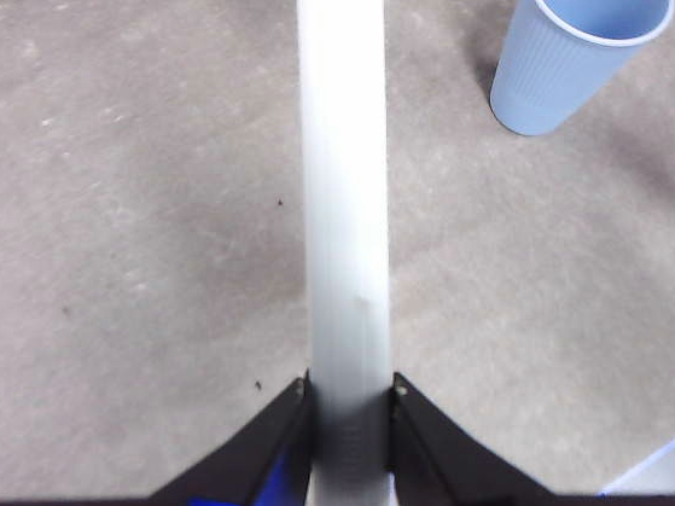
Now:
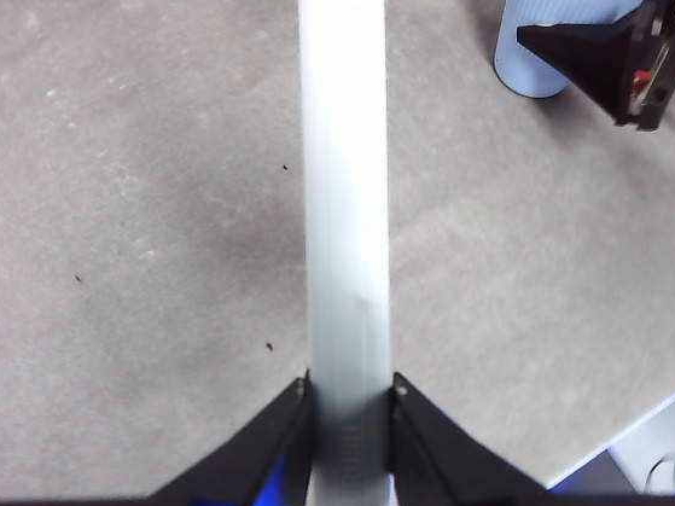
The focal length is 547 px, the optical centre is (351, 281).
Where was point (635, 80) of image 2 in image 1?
moved
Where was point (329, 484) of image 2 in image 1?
moved
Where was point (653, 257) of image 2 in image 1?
[647, 304]
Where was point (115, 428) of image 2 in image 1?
[96, 467]
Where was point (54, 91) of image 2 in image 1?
[50, 120]
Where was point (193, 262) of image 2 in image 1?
[184, 297]
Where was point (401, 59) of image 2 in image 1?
[399, 98]
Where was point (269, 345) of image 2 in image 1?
[259, 384]
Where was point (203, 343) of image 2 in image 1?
[190, 381]
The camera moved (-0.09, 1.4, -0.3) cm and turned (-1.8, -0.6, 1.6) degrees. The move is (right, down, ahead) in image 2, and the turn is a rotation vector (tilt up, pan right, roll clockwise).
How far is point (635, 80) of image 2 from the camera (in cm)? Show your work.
Same point in image 1: it moved, so can't triangulate
Depth ≈ 30.1 cm
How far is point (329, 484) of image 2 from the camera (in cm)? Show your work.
Same point in image 1: it moved, so can't triangulate
Depth ≈ 11.8 cm
